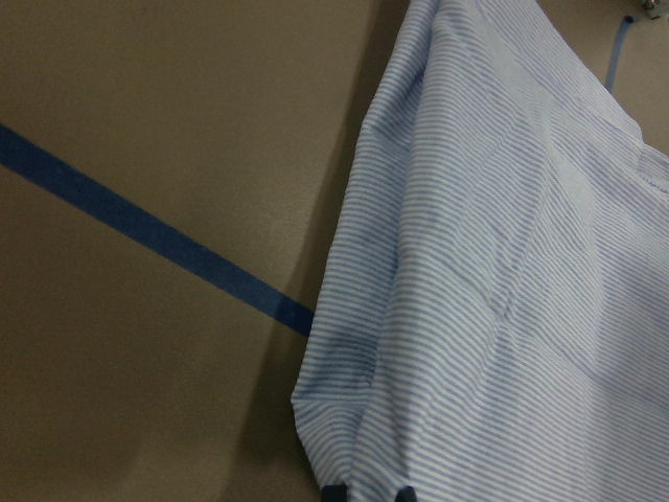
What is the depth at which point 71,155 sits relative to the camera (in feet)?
0.486

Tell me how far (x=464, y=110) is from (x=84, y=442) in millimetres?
189

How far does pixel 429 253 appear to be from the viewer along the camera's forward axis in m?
0.180

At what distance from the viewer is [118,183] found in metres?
0.155

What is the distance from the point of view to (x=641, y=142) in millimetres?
331

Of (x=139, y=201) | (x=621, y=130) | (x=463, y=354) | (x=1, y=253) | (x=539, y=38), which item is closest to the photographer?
(x=1, y=253)

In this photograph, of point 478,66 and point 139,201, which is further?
point 478,66

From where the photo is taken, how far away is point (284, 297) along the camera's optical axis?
0.595ft

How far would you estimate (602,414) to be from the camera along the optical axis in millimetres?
265

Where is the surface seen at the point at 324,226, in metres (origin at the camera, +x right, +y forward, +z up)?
(-0.004, 0.196, 0.011)

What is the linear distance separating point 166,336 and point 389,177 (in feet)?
0.352

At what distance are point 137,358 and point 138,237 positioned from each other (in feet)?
0.124

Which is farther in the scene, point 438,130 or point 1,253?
point 438,130

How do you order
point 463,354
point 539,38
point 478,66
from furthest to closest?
point 539,38
point 478,66
point 463,354

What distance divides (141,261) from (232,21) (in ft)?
0.322

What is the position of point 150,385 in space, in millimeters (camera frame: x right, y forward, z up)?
(-58, 152, -41)

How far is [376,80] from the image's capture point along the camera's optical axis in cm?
22.4

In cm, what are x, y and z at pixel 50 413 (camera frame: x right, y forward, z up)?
(-8.0, 13.7, -4.5)

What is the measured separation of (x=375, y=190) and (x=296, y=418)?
0.093 m

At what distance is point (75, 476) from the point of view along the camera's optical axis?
0.139 m

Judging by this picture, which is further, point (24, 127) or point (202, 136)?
point (202, 136)

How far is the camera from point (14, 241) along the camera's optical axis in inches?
5.39

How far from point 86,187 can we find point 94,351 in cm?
5.0
